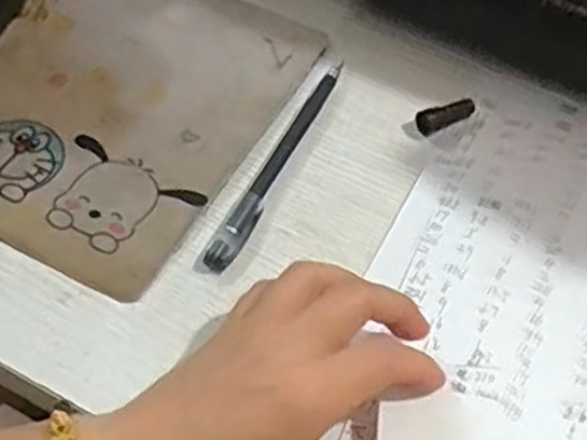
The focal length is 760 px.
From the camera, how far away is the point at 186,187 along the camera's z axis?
391 millimetres

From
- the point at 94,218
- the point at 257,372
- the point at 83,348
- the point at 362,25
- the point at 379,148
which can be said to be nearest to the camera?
the point at 257,372

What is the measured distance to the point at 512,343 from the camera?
34.8 cm

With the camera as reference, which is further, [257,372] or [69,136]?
[69,136]

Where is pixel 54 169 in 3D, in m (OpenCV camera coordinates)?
(-0.124, -0.026, 0.394)

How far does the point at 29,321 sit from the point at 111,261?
0.151 feet

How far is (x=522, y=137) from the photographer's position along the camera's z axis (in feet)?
1.376

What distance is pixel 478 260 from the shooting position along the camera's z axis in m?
0.373

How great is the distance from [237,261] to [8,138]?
0.472 feet

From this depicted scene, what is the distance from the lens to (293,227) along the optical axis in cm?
38.2

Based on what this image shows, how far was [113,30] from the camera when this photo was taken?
456mm

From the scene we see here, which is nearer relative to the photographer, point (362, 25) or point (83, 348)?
point (83, 348)

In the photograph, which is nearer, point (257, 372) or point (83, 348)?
point (257, 372)

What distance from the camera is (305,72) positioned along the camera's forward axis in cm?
44.1

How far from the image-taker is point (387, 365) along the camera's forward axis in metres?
0.290

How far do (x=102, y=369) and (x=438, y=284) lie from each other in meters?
0.160

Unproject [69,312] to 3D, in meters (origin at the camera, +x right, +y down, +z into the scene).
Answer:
(-0.102, 0.042, 0.347)

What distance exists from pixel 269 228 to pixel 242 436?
135 mm

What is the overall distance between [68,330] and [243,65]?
0.614 ft

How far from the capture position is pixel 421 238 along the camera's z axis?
379 millimetres

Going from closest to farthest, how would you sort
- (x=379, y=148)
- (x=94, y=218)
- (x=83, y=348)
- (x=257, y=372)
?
(x=257, y=372) → (x=83, y=348) → (x=94, y=218) → (x=379, y=148)

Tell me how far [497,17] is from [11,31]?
285 millimetres

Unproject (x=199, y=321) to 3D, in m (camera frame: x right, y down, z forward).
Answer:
(-0.043, 0.047, 0.351)
